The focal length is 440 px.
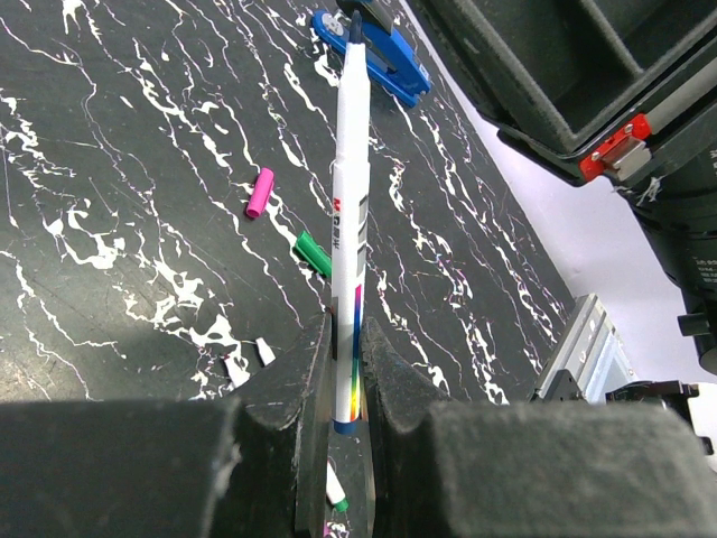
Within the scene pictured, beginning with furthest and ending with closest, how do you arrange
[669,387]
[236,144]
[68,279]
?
[669,387]
[236,144]
[68,279]

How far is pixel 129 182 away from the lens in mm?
285

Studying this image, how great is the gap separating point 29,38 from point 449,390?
414 mm

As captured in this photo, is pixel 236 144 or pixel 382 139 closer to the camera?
pixel 236 144

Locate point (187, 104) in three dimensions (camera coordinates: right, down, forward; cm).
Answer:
(-12.5, -12.8, 33.4)

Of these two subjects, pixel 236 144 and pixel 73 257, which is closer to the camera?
pixel 73 257

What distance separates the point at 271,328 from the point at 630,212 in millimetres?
531

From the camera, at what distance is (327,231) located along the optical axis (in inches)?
14.98

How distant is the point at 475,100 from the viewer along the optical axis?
14.7cm

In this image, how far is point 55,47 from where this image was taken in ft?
0.932

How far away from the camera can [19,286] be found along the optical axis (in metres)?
0.229

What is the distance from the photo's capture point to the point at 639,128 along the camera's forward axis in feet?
0.368

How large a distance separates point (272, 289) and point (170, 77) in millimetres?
180

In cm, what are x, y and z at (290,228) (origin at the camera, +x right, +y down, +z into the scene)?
(-4.8, -3.5, 35.6)

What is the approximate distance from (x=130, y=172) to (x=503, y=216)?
1.517 ft

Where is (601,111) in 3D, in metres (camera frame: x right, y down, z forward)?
(0.063, -0.040, 0.110)

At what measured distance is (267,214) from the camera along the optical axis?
34.6 centimetres

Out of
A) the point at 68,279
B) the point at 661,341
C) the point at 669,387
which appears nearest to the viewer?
the point at 68,279

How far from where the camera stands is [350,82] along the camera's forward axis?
0.110 meters

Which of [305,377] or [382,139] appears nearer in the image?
[305,377]

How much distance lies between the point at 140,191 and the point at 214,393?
5.53 inches

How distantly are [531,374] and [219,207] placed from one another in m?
0.390

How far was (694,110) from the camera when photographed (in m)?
0.112
